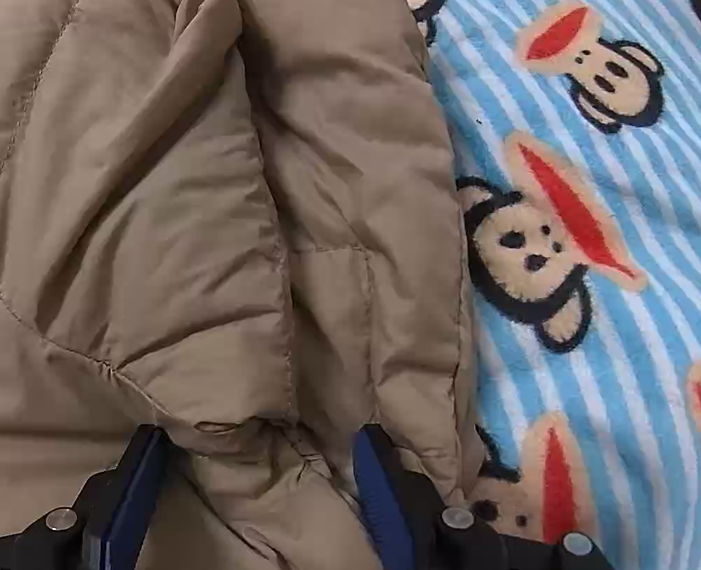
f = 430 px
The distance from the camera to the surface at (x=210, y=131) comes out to 11 cm.
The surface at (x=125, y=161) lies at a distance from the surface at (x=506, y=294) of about 13 cm.
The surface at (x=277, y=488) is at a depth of 11 cm.
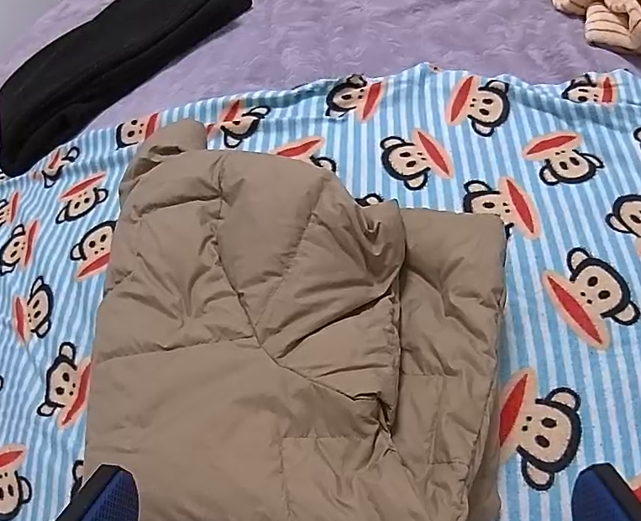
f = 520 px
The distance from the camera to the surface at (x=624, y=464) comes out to 30 cm.
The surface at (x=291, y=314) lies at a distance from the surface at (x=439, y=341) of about 9 cm.
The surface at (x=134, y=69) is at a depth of 73 cm.
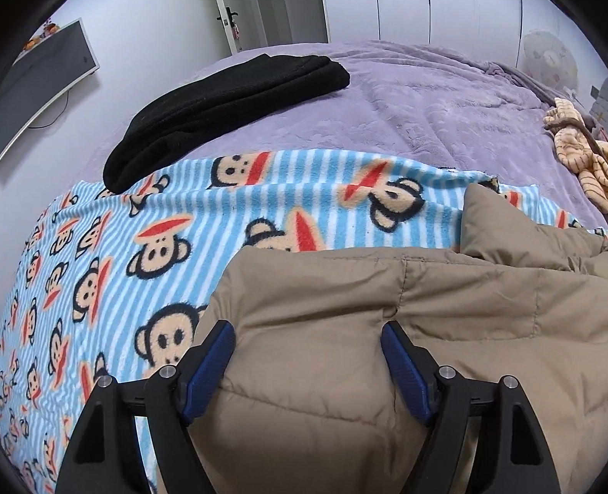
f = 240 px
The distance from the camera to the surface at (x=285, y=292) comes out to 12 cm.
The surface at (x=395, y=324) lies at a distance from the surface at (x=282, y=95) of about 38 cm.
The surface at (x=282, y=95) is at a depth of 33 cm.
